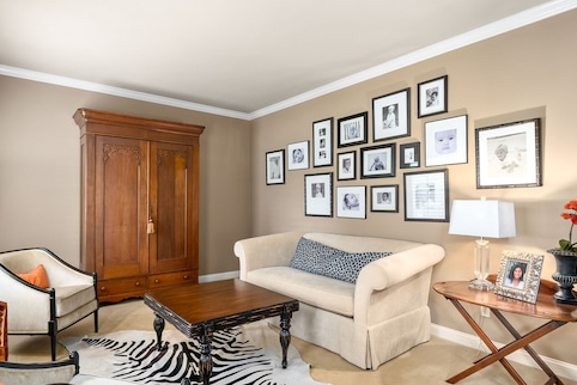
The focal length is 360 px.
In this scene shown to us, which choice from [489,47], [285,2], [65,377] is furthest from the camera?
[489,47]

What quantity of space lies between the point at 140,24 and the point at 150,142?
1583mm

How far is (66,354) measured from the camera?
2.67 meters

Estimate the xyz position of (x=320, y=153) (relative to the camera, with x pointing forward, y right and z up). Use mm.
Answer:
(4401, 378, 475)

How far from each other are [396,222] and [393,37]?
1703 mm

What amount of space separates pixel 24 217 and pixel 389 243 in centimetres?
380

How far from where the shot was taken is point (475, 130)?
10.0 ft

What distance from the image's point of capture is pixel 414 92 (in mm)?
3468

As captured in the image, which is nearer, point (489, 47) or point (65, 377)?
point (65, 377)

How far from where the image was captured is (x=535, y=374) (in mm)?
2594

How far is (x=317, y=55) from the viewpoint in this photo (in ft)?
11.4

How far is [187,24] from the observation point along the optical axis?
279cm

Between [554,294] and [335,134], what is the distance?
8.34 feet

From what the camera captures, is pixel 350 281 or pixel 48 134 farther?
pixel 48 134

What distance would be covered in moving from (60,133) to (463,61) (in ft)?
13.6

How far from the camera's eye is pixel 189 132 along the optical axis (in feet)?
14.5

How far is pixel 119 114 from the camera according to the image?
394 cm

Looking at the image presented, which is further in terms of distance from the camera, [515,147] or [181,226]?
[181,226]

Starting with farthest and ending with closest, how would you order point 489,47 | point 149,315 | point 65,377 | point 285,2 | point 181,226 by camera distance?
point 181,226 > point 149,315 > point 489,47 > point 285,2 > point 65,377

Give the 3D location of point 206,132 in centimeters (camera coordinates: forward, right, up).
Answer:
(515, -121, 88)

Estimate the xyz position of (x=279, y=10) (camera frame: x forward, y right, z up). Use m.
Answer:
(2.62, -0.07, 1.34)

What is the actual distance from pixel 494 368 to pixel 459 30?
2.62 m

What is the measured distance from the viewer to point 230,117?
5398 millimetres
